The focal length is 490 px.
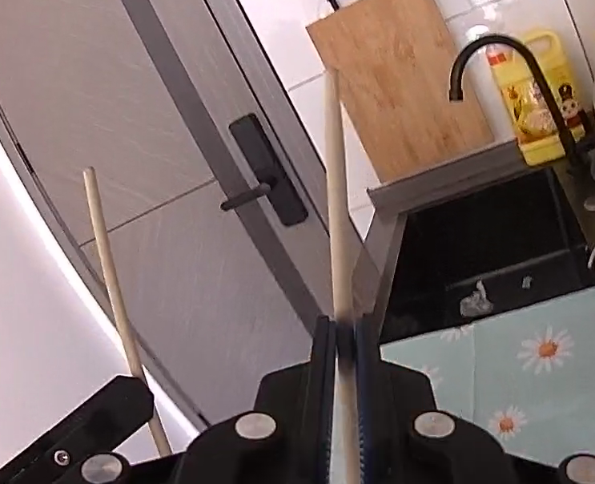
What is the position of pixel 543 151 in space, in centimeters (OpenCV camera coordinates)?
(46.2, -16.7, 83.5)

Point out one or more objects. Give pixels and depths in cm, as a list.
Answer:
- long pale wooden spoon [339, 200]: 13.1 cm

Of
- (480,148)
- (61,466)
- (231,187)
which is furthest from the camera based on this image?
(231,187)

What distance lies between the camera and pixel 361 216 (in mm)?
1113

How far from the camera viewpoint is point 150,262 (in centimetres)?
140.5

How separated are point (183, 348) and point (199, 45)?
3.119 feet

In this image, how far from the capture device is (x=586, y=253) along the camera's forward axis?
587 mm

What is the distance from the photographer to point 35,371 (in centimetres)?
131.9

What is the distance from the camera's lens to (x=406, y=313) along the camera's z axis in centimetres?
76.9

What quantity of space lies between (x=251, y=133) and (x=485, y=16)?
0.567 meters

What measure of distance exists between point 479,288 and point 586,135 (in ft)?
1.131

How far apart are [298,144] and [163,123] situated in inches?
13.90

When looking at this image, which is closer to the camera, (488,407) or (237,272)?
(488,407)

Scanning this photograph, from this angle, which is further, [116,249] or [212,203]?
[116,249]

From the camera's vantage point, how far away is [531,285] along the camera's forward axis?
869 millimetres

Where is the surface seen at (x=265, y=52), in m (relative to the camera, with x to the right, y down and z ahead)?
(-0.073, -0.400, 0.991)

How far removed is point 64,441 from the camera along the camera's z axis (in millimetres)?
138

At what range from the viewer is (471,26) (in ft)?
2.740
